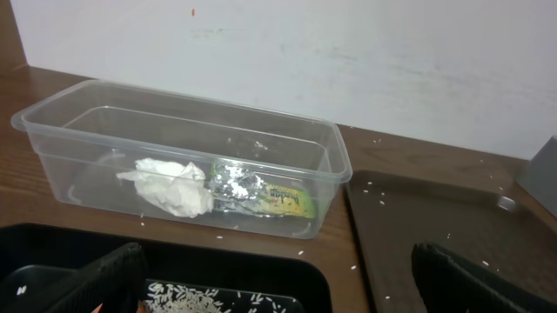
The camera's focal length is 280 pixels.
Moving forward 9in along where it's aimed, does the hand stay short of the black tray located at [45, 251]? No
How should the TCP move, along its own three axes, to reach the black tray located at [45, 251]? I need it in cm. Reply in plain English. In the gripper frame, the offset from the fingertips to the black tray located at [45, 251] is 19.6cm to the left, 10.2cm down and 10.4cm forward.
